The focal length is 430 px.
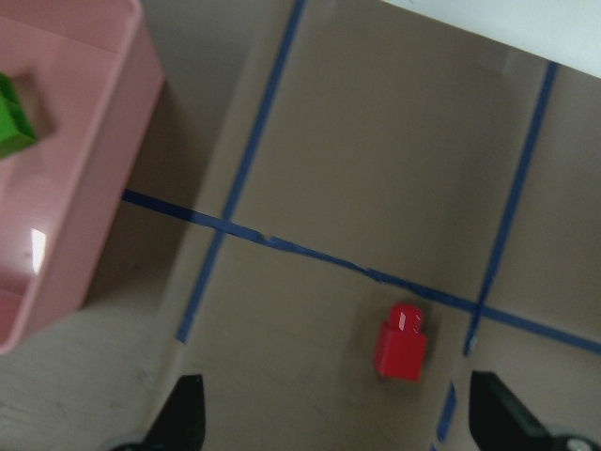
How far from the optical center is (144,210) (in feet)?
1.212

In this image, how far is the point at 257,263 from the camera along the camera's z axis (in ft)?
1.215

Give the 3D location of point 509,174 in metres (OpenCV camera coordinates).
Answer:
(0.179, -0.043, 0.382)

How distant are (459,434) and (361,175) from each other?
23.7cm

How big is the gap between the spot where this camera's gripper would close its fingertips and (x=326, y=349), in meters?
0.215

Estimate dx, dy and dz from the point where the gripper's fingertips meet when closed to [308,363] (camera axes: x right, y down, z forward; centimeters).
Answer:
(-0.9, 5.9, 20.8)

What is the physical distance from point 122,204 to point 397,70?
0.266m

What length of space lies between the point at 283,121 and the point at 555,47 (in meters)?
0.252

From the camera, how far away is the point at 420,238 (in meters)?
0.376

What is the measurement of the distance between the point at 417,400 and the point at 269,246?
182 mm

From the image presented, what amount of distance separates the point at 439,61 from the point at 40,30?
0.346 meters

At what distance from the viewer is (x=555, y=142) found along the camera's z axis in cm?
38.6

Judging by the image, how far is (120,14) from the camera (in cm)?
29.6

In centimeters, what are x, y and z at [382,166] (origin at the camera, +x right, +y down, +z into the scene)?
(6.7, -4.9, 37.9)

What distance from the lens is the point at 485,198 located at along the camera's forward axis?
1.247 feet

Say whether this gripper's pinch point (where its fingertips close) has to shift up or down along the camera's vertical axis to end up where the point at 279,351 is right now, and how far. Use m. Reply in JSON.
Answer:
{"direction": "down", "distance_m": 0.049}

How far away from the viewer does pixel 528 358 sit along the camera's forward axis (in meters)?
0.373

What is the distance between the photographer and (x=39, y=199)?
0.366 metres

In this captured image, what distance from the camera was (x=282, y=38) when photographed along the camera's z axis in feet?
1.251

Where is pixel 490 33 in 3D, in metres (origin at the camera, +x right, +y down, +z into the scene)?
(0.165, -0.170, 0.388)

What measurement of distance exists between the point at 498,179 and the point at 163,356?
0.325m

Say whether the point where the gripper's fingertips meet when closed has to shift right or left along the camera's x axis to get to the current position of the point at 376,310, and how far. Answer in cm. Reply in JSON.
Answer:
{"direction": "right", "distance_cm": 4.9}

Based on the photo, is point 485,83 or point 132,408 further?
point 485,83
